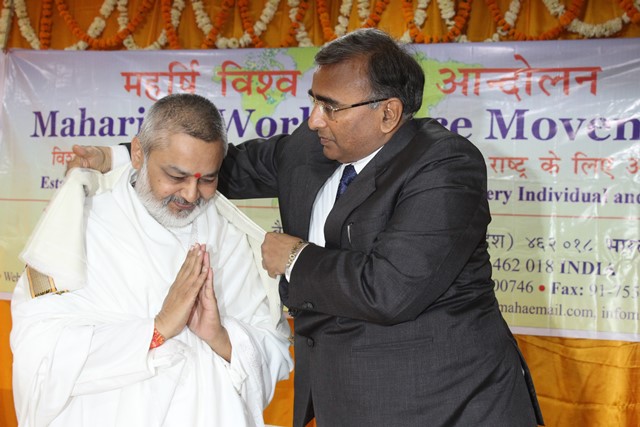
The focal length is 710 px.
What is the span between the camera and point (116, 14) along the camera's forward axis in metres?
4.84

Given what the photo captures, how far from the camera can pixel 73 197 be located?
2.12 metres

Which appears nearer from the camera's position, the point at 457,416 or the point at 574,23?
the point at 457,416

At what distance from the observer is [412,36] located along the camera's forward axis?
425cm

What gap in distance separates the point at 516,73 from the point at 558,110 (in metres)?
0.32

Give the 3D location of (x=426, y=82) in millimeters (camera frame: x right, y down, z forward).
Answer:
(628, -773, 4207)

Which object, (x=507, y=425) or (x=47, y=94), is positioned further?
(x=47, y=94)

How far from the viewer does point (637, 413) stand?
13.4ft

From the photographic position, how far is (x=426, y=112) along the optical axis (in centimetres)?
422

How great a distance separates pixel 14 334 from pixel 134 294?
36cm

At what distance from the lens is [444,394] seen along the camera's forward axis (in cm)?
208

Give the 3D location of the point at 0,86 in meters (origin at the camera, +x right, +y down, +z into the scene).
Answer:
(-2.15, -0.86, 4.80)

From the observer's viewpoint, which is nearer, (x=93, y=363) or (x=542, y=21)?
(x=93, y=363)

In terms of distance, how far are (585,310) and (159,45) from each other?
10.2 ft

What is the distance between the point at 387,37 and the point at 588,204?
2.29 metres

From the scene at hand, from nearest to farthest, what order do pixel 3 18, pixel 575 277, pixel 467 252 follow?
pixel 467 252, pixel 575 277, pixel 3 18

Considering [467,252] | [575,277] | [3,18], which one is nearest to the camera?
[467,252]

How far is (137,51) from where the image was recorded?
15.1 ft

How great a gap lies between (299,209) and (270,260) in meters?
0.31

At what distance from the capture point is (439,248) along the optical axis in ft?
6.52

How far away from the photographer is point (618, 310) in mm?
3994

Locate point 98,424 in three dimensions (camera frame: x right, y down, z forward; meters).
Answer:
(-0.67, 0.64, 2.15)

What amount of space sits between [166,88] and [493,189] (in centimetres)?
215
